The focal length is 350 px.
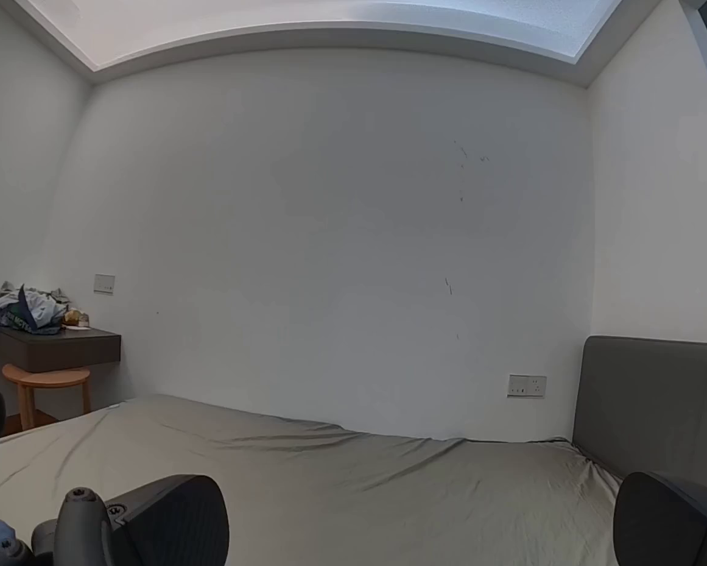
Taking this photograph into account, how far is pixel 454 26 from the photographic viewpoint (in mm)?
1442

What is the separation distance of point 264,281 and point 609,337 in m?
1.469

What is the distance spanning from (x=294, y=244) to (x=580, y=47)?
72.84 inches

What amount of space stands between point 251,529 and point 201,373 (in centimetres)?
100.7

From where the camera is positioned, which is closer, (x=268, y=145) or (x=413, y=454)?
(x=413, y=454)

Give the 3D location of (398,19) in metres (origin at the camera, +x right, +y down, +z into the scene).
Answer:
(0.158, -1.387, 1.484)

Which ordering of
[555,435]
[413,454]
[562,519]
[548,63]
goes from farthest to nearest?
[548,63] > [555,435] > [413,454] > [562,519]

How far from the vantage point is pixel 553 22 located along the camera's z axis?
4.474 feet

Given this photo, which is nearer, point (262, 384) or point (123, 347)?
point (262, 384)

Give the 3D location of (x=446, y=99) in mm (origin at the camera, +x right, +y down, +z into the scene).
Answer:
(411, -909, 1505)

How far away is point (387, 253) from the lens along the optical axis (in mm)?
1453

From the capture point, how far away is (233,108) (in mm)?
1643

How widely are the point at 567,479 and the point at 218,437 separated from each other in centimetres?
123.6

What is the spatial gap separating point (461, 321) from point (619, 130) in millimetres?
1155

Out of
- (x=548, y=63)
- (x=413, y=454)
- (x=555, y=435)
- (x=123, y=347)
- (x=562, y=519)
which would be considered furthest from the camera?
(x=123, y=347)

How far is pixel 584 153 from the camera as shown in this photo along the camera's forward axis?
1382 millimetres

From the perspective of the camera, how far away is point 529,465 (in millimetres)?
1022

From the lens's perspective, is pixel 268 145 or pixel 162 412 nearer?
pixel 162 412

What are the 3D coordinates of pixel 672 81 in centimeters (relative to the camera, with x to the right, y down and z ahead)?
(109.5, -78.9, 74.0)

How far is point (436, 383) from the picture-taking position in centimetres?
136.7

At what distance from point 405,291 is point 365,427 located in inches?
23.70

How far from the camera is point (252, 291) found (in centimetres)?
151.2

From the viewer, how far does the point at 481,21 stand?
142.6 centimetres
